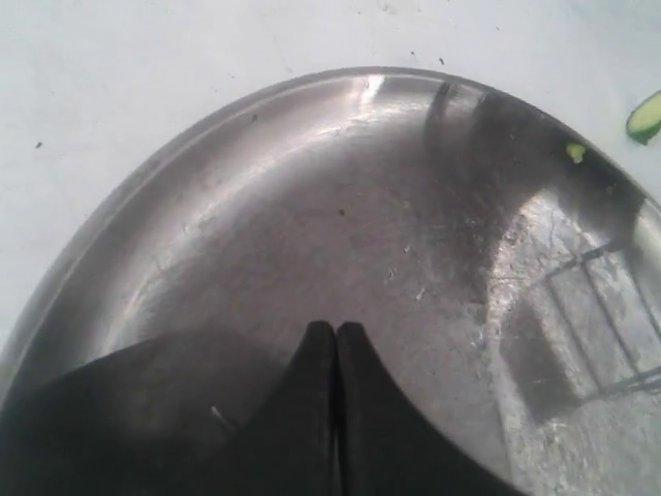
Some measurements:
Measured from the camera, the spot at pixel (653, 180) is 234 millimetres away.
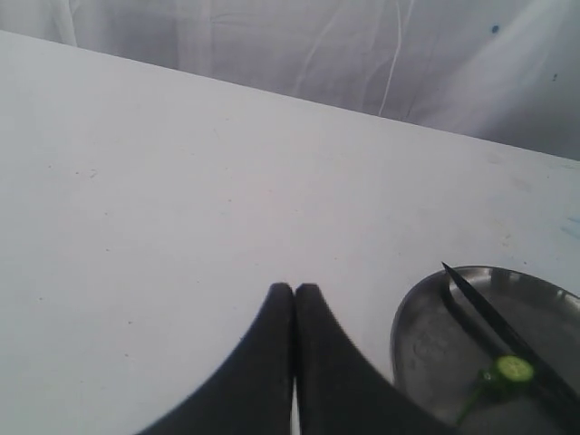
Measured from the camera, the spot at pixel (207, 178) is 518 millimetres away.
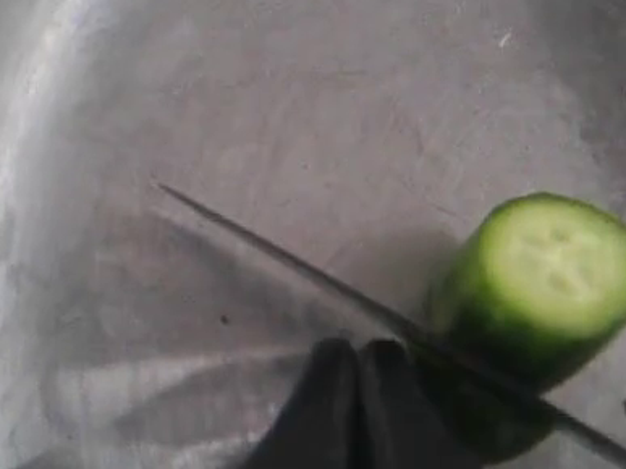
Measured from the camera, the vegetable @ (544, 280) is 124 millimetres away.
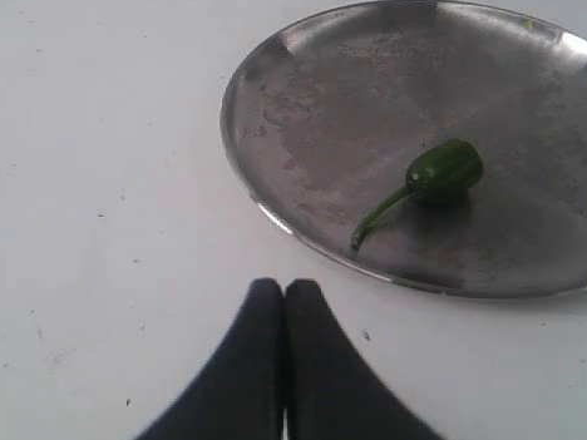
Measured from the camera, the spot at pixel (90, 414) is 243 millimetres away.
